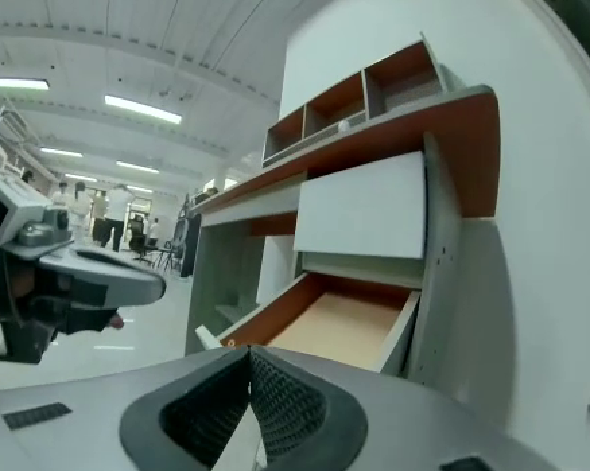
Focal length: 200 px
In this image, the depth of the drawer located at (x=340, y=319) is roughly 30.4 centimetres.
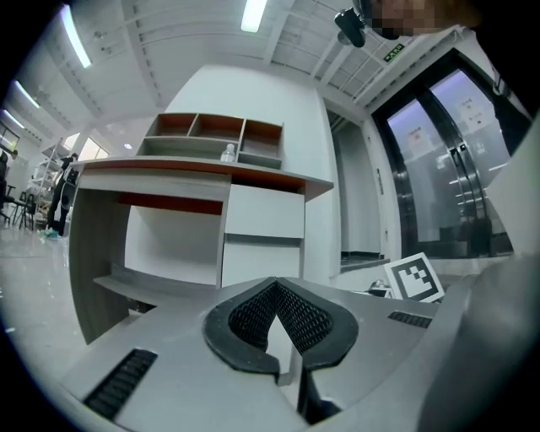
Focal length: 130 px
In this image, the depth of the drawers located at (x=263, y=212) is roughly 30.7 centimetres.
